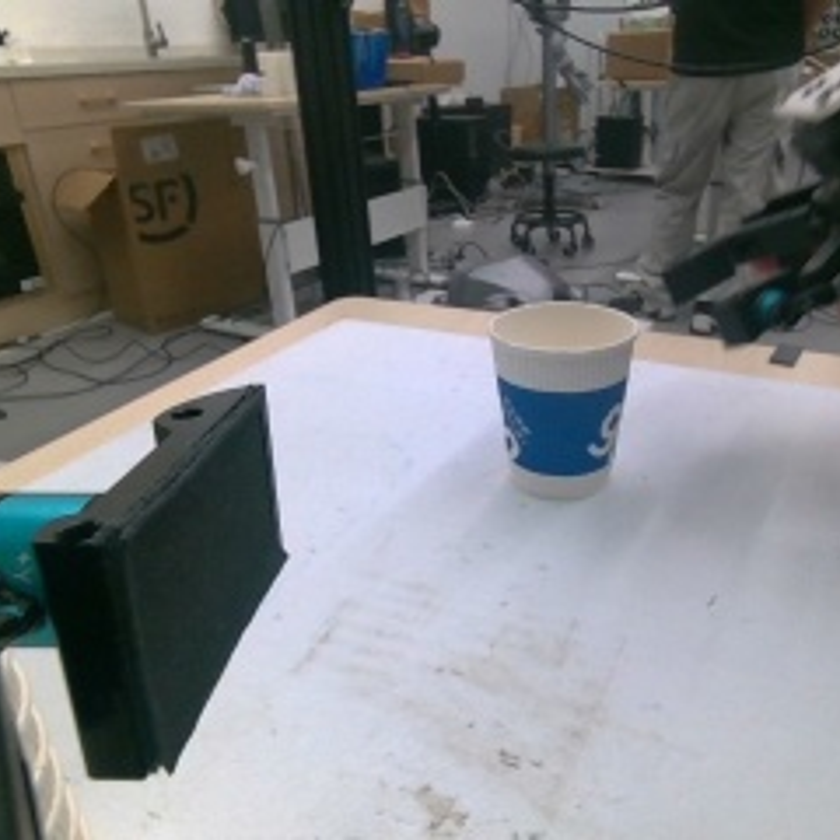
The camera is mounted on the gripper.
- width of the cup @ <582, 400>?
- About 66 mm
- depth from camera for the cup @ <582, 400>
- About 388 mm
